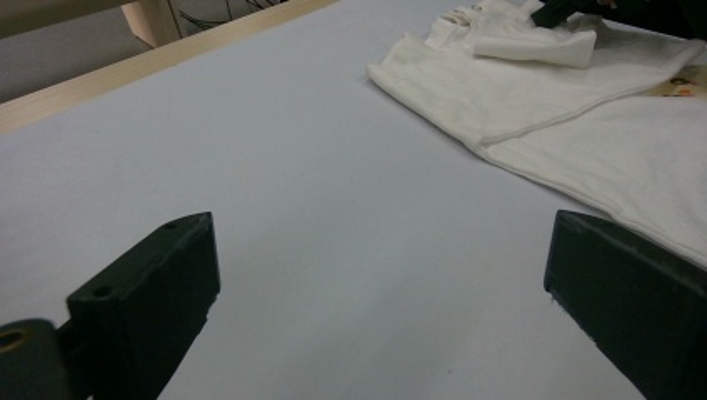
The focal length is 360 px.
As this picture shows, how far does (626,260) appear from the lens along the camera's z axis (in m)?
0.070

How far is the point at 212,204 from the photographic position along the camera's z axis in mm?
238

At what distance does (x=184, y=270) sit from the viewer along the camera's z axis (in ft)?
0.250

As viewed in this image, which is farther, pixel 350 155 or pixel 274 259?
pixel 350 155

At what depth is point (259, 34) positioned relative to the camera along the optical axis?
0.404 meters

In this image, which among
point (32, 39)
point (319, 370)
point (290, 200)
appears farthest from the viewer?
point (32, 39)

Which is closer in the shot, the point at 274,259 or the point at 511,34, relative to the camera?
the point at 274,259

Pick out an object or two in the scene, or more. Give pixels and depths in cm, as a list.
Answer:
- shirt (582, 125): 28.1 cm

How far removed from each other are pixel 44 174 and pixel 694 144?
472 millimetres

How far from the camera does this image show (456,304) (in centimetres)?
19.1

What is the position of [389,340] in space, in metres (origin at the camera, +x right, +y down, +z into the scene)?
(0.018, 0.069, 0.178)

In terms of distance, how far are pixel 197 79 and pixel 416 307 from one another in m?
0.292

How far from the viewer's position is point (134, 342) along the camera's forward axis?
61 millimetres

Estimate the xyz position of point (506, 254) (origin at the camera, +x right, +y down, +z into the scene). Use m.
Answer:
(0.089, 0.031, 0.210)

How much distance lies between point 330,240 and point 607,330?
0.518 ft

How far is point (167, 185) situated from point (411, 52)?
24.4 centimetres

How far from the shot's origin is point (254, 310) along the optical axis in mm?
189

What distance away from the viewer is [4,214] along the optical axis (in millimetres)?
234
